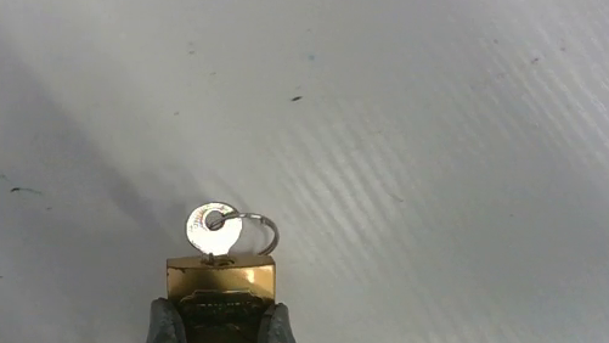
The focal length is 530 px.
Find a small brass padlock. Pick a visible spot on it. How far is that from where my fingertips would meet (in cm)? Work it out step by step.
Where the fingertips would meet: pixel (228, 314), depth ≈ 14.9 cm
Small brass padlock: pixel (221, 286), depth ≈ 14.1 cm
Ahead = object depth - fingertip depth = 14.1 - 14.9 = -0.8 cm
Right of the fingertips ≈ -0.2 cm
Down from the fingertips ≈ -0.8 cm
Distance = √(ahead² + right² + down²) = √((-0.8)² + (-0.2)² + (-0.8)²) = 1.1 cm
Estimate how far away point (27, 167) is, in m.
0.154
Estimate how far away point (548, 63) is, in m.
0.157
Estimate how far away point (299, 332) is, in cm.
16.2
